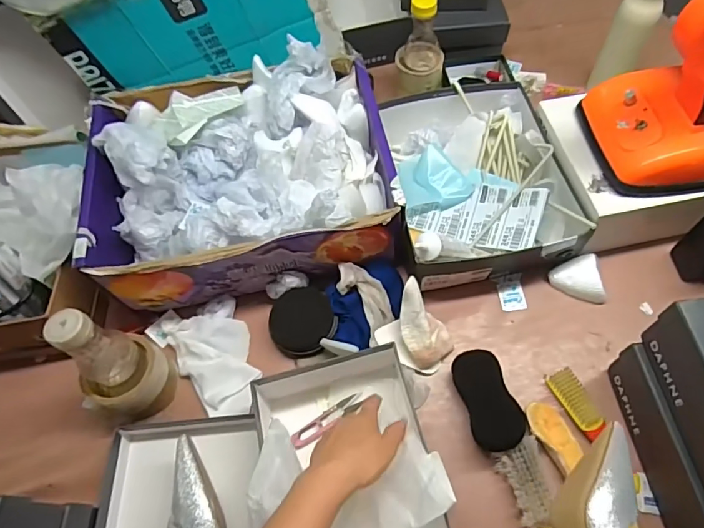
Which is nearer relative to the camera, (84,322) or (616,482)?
(616,482)

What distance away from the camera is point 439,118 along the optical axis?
0.782 meters

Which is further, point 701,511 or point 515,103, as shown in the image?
point 515,103

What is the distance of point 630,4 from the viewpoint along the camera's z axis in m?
0.706

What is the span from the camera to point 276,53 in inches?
28.74

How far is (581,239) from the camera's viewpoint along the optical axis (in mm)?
631

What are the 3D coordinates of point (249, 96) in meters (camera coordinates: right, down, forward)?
(-0.154, -0.257, 0.743)

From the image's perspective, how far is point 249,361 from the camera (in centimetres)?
66.8

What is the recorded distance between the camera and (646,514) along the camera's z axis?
1.753 feet

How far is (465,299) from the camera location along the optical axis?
0.688 meters

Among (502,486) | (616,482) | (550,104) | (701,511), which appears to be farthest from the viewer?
(550,104)

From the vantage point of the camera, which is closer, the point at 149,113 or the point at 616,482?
the point at 616,482

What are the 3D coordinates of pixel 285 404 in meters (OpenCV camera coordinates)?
(-0.084, 0.183, 0.625)

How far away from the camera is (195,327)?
676mm

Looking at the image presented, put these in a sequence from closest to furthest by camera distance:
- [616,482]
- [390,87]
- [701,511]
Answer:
[616,482]
[701,511]
[390,87]

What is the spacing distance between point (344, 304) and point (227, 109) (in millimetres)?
348

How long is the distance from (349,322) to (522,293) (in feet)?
0.839

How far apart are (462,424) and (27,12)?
741 millimetres

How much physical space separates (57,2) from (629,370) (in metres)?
0.830

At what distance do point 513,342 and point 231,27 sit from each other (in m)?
0.596

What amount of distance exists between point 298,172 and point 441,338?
1.000ft

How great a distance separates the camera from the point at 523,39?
1023 mm

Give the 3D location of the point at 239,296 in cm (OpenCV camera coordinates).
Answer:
(-16.1, 4.7, 70.3)
